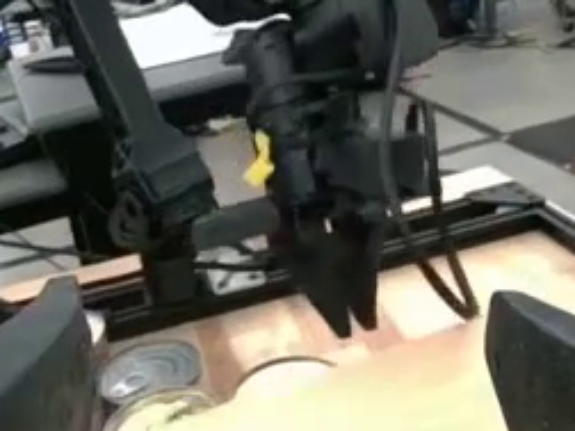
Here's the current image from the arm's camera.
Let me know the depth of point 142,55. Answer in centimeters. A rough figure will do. approximately 113 centimeters
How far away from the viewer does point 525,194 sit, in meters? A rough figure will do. approximately 0.80 meters
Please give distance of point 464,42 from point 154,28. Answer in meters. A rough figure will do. approximately 4.03 meters
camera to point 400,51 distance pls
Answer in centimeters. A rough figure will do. approximately 44 centimeters
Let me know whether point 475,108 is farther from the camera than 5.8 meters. no
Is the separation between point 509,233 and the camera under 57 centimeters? no
